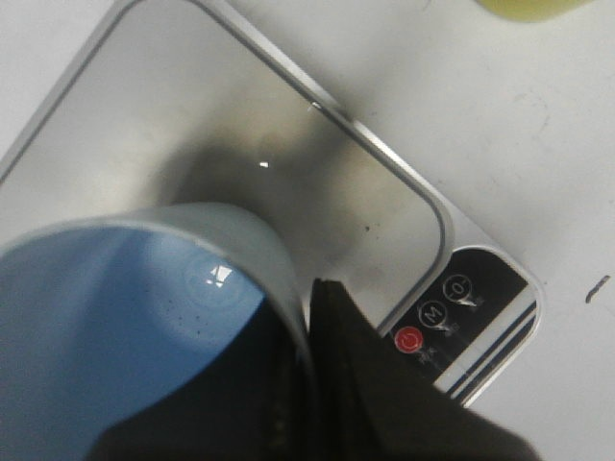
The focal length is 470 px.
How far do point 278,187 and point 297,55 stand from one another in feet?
0.206

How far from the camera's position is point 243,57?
0.524ft

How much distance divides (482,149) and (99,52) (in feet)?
0.495

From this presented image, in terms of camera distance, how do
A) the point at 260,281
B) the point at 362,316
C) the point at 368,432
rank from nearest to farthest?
the point at 368,432
the point at 362,316
the point at 260,281

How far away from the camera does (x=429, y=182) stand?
0.656 ft

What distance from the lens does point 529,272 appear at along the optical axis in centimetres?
20.4

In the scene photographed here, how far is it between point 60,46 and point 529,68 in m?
0.181

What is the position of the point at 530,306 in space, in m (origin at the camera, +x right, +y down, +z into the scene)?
(0.090, 0.039, 0.191)

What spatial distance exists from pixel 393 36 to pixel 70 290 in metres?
0.151

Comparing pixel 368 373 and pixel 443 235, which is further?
pixel 443 235

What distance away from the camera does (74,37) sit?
17.0 cm

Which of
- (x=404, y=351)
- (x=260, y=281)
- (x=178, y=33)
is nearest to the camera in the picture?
(x=260, y=281)

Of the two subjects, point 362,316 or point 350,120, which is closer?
point 362,316

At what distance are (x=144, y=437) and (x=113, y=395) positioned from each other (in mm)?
100

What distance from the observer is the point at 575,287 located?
0.680 feet

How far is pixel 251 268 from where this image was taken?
0.429 ft

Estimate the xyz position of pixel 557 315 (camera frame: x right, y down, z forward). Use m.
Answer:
(0.110, 0.047, 0.209)

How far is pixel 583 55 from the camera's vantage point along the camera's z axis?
0.193 meters

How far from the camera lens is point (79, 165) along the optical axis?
0.165m

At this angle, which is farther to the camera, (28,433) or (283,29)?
(283,29)

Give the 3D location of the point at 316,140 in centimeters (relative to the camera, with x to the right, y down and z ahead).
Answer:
(0.3, -2.4, 16.4)

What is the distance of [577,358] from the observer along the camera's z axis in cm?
21.3

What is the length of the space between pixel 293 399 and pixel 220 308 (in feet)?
0.378
